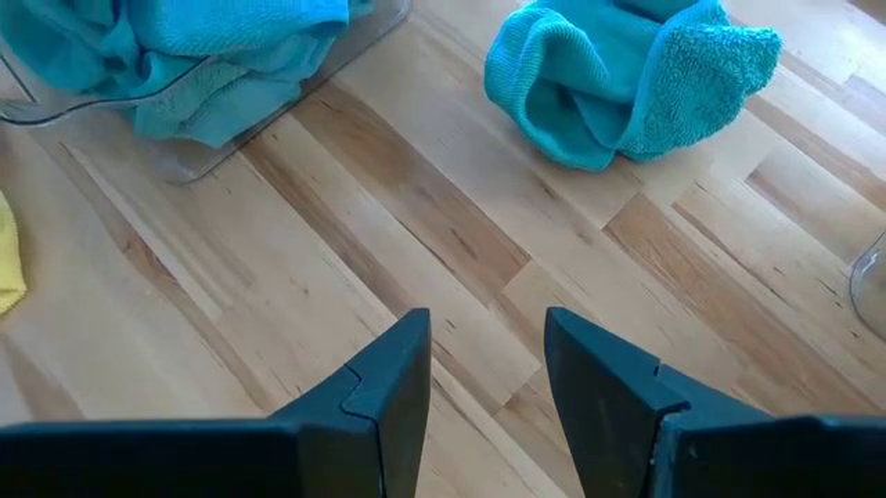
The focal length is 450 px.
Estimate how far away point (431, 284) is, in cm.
28.9
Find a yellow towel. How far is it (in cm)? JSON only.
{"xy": [14, 288], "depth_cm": 29.3}
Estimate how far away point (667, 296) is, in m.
0.280
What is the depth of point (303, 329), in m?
0.286
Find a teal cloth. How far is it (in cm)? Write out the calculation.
Pixel: (623, 76)
Edge pixels: (485, 85), (763, 85)
Apparent size = 763 − 485 = 278 px
Real size ≈ 15.1 cm
Distance = focal length × real size ÷ apparent size = 450 × 15.1 ÷ 278 = 24.4 cm
